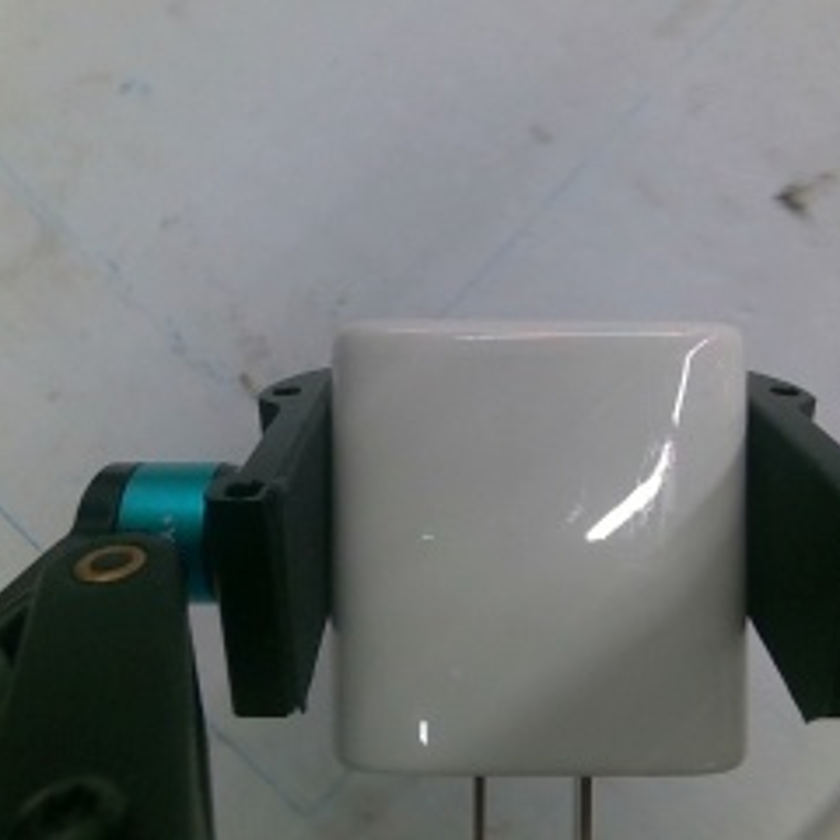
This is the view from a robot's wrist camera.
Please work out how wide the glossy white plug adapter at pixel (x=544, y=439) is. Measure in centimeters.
About 5.0 centimeters, judging by the image.
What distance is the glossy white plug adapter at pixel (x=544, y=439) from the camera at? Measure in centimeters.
That's 9.2 centimeters.
